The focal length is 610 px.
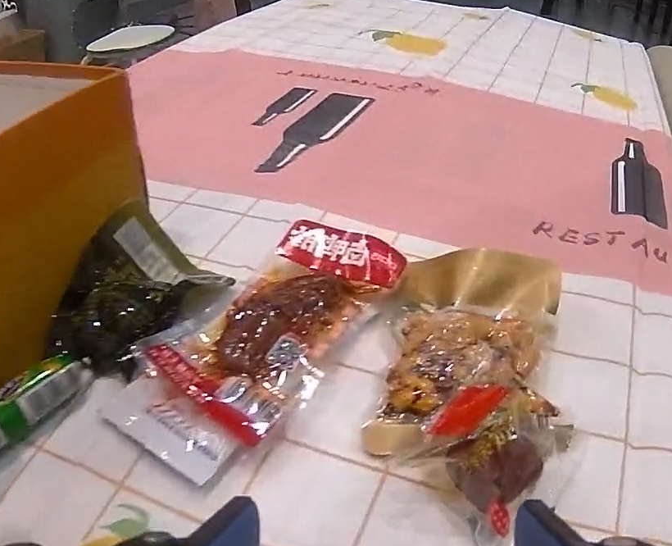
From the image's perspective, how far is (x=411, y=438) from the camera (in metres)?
0.227

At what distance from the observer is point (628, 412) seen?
0.244m

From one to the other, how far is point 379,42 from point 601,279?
1.560 ft

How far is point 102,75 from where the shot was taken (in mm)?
270

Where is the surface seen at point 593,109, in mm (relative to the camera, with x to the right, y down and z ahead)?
(245, -167, 553)

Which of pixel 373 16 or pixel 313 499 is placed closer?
pixel 313 499

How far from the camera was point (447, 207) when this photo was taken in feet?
1.257

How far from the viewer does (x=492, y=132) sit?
483 mm

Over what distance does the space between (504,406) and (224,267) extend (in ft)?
0.587

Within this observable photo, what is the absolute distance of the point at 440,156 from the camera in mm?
442

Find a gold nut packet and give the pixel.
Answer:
(456, 375)

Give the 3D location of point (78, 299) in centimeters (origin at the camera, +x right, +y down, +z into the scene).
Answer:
(-12.3, 0.9, 27.7)

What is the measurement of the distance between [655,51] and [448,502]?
0.932 meters

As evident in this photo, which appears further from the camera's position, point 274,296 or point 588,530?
point 274,296

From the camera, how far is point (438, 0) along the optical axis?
9.527 feet

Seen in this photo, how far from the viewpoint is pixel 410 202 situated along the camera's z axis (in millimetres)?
385

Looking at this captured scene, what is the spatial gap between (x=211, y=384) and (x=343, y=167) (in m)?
0.226

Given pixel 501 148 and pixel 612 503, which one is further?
pixel 501 148
